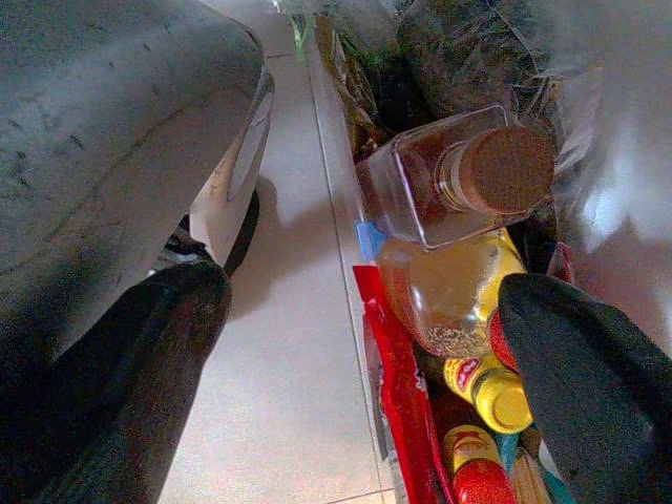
point-to-point distance the surface at [584, 462]–the surface at [39, 144] (inches): 4.1
the surface at [39, 144]-the surface at [513, 448] closer to camera: surface at [39, 144]
the surface at [584, 462] distance from lens (inches): 2.8
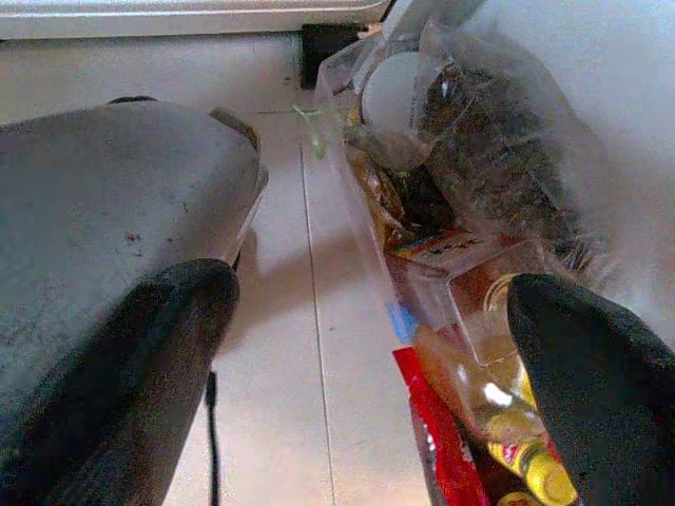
point-to-point distance the surface at [92, 60]–the surface at [174, 230] (inches): 18.2
the surface at [92, 60]-the surface at [519, 284] closer to camera: surface at [519, 284]
the surface at [304, 471] distance from lens (inches): 21.1
